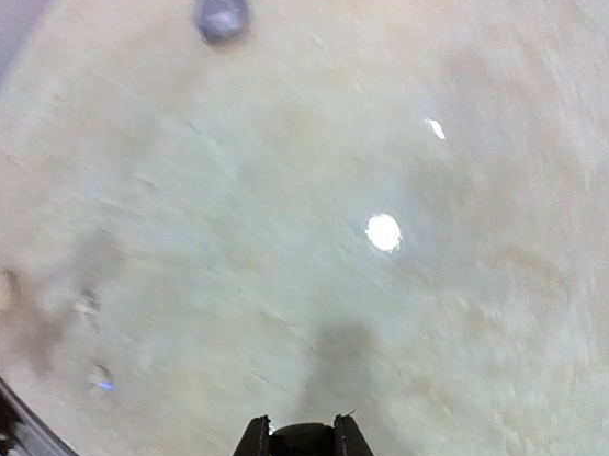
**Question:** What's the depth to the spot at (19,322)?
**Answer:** Estimated at 0.290 m.

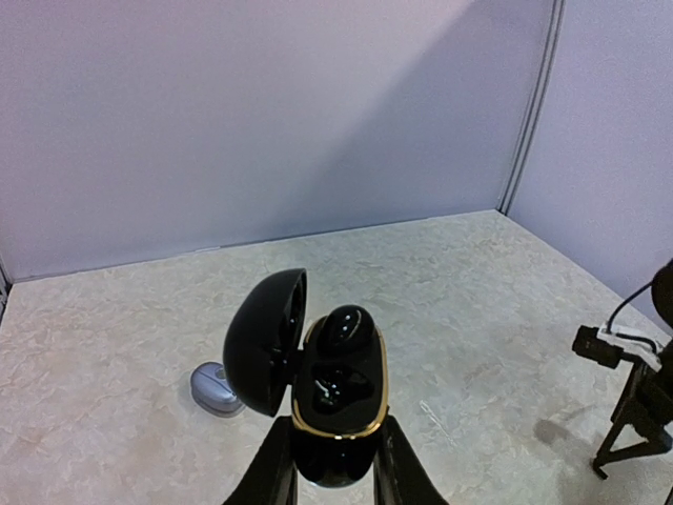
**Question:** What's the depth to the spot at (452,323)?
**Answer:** Estimated at 0.501 m.

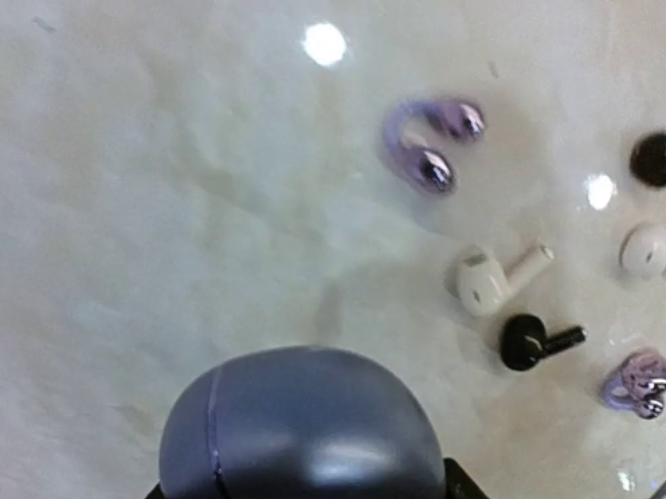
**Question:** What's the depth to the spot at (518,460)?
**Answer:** Estimated at 0.161 m.

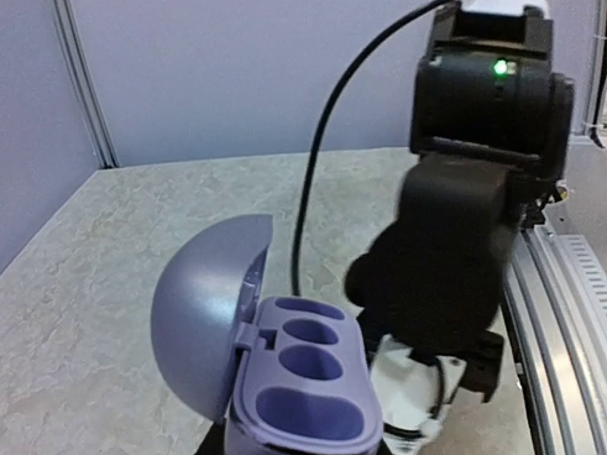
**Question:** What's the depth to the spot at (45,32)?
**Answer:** Estimated at 0.652 m.

